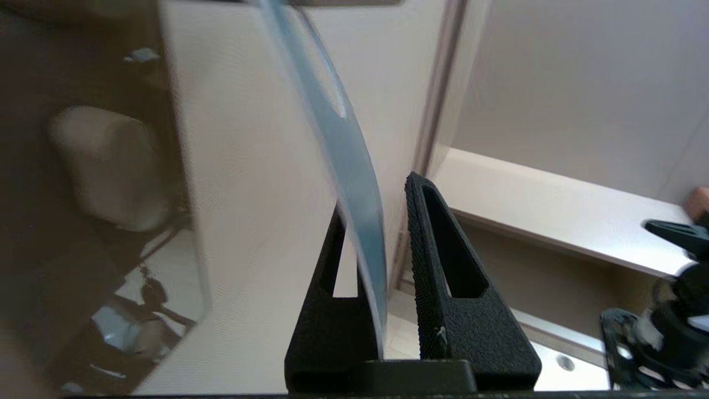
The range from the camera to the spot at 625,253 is 989 mm.
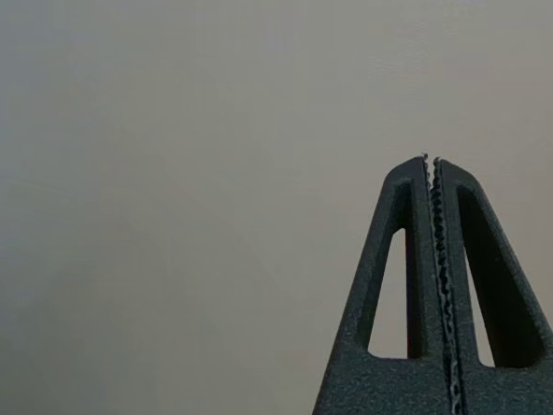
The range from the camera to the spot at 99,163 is 575 mm.
